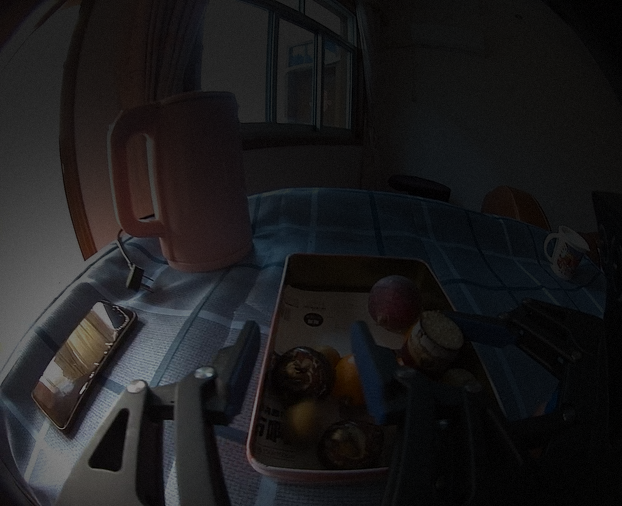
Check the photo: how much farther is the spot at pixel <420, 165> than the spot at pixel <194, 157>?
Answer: 6.2 feet
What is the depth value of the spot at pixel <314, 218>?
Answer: 1.3 feet
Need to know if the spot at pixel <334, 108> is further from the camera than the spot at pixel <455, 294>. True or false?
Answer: true
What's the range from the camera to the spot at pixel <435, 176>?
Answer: 6.9 feet
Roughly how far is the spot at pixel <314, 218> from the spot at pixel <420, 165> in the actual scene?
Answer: 7.7 feet
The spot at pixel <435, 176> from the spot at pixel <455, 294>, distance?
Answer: 7.9 feet
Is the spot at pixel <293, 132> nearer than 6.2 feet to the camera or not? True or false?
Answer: true
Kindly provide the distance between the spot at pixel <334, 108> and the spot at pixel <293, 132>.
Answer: 2.4 feet
